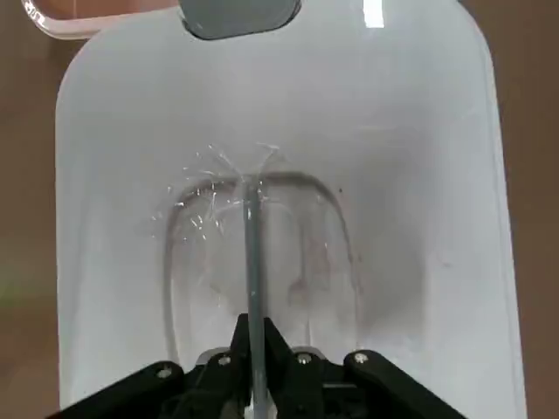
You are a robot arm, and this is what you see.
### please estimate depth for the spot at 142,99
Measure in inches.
8.3 inches.

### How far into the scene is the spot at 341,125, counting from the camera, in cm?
20.1 centimeters.

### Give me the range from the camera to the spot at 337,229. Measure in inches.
8.0 inches.

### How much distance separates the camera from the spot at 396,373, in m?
0.097 meters.

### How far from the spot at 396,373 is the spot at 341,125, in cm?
14.2 centimeters.

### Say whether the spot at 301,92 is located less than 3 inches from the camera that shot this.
No.

